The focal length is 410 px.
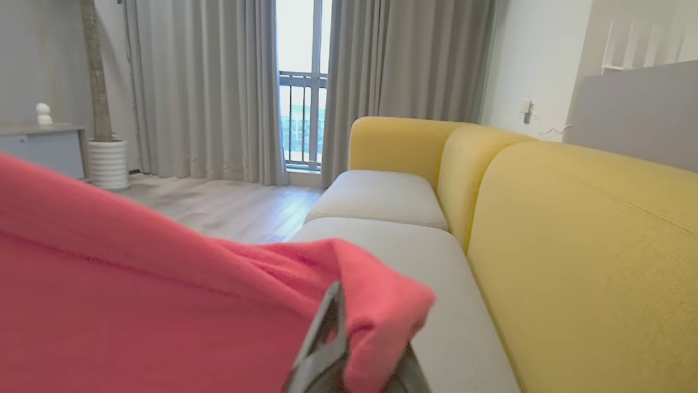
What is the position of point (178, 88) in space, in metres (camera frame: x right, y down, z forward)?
(-1.458, -0.915, 3.646)

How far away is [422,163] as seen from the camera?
8.391ft

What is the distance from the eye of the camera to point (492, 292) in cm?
97.2

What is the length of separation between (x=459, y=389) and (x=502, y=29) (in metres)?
2.774

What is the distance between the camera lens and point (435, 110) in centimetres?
339.9

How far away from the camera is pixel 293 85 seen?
3.683 m

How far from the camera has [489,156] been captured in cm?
141.4

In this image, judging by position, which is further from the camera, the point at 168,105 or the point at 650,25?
the point at 168,105

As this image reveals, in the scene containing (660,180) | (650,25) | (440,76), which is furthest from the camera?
(440,76)

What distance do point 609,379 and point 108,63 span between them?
12.588ft

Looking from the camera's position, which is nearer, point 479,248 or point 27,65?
point 479,248

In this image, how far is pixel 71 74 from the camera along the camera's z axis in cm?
301.3

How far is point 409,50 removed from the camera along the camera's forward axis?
10.980 feet

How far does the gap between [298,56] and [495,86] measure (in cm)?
168.2

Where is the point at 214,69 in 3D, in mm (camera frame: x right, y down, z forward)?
(-1122, -1050, 3589)

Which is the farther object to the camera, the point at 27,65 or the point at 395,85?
the point at 395,85

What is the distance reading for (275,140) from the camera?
11.862 ft

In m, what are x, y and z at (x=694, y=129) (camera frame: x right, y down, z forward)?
(0.705, -0.138, 0.829)

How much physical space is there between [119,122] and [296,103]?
1464mm

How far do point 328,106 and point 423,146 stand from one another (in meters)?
1.240

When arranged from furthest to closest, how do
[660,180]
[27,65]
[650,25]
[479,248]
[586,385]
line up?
[27,65], [650,25], [479,248], [660,180], [586,385]

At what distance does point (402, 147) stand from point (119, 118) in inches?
94.83

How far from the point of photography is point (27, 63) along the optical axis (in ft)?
8.753
